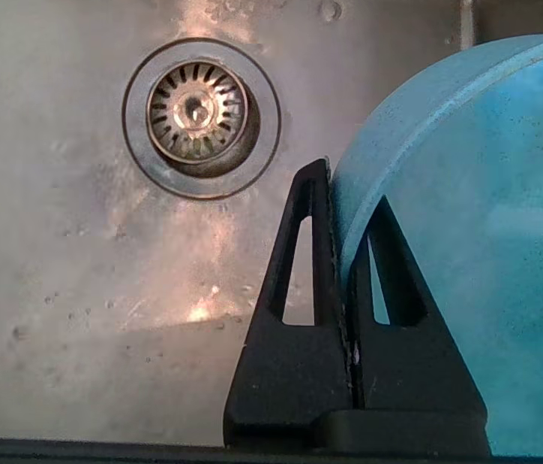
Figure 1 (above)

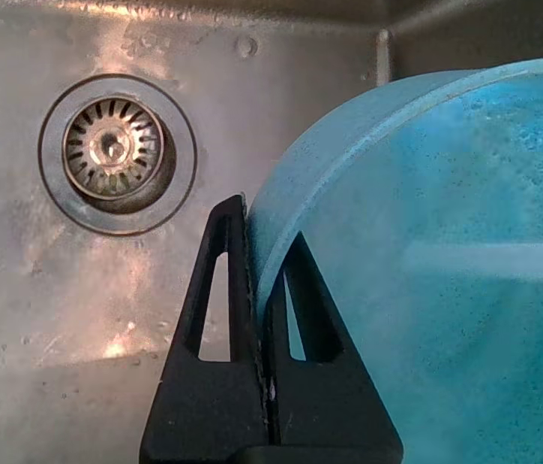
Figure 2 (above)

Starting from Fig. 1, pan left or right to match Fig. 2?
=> right
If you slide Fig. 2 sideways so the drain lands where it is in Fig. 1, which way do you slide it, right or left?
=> right
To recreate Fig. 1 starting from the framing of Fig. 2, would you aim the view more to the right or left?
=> left
